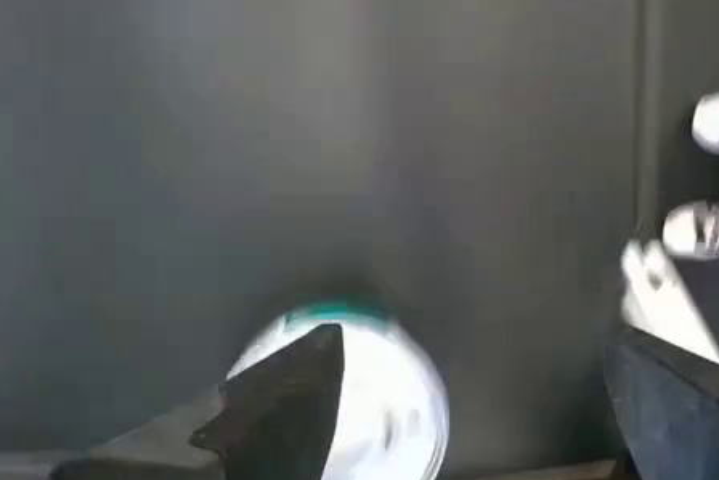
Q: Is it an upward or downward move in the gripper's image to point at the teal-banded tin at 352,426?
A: down
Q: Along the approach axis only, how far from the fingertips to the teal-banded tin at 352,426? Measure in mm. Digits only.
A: 54
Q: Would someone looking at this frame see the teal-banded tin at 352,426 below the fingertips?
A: yes
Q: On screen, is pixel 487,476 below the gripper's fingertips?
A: yes
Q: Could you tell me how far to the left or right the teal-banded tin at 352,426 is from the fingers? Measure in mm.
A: left: 37
